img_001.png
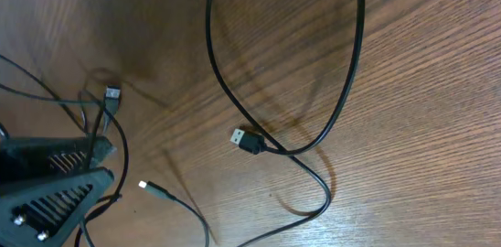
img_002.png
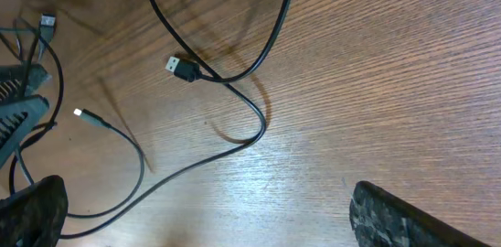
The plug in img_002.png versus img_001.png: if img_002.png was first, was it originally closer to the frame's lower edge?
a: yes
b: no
b

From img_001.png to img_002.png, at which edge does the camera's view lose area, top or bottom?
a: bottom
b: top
b

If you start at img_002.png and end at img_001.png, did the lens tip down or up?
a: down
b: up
b

